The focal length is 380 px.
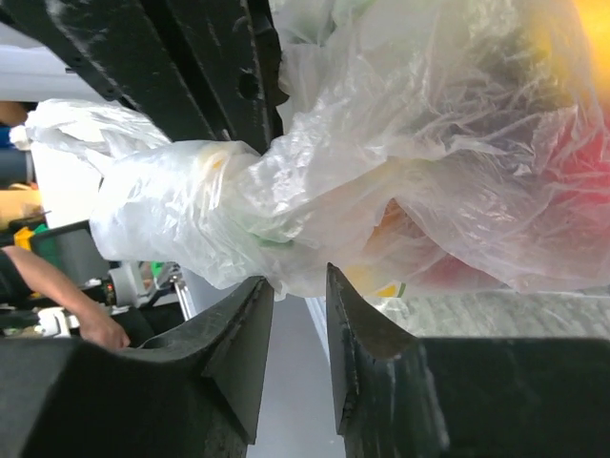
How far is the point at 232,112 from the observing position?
0.131 meters

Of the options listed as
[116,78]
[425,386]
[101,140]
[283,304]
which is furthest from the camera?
[283,304]

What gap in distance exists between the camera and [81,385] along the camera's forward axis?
0.110 ft

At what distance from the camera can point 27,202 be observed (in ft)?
7.473

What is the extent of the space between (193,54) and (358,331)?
0.095 meters

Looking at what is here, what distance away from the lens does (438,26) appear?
0.440 ft

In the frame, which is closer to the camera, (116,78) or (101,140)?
(116,78)

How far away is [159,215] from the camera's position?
0.421 feet

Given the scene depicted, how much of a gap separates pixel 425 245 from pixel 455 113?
69mm

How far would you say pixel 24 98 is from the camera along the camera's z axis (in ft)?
1.167

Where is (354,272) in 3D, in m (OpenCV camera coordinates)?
(0.020, 0.022, 0.181)

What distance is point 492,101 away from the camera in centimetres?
14.5

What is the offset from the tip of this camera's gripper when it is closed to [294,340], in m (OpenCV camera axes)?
(-0.020, 0.138, 0.371)

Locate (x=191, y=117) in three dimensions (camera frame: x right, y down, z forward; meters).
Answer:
(-0.042, -0.038, 0.130)

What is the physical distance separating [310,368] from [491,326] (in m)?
0.272

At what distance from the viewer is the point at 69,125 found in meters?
0.167

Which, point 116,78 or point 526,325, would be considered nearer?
point 116,78

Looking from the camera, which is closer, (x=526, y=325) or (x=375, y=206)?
(x=375, y=206)

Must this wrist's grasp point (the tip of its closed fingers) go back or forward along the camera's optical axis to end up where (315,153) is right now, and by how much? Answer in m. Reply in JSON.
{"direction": "back", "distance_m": 0.028}

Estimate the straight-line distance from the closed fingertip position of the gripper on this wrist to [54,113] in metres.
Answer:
0.132

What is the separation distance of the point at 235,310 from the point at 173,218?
0.153ft

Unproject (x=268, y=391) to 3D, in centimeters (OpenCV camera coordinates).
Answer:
(-7.1, 26.6, 60.5)

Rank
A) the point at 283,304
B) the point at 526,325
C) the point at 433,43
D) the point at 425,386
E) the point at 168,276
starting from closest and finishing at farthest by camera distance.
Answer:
the point at 425,386 < the point at 433,43 < the point at 526,325 < the point at 283,304 < the point at 168,276

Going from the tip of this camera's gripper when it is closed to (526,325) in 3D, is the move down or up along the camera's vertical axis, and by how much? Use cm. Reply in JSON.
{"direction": "down", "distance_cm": 5.4}

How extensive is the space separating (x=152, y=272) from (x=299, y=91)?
0.977m

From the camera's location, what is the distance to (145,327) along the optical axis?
103.2 cm

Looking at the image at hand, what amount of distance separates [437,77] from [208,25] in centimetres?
7.9
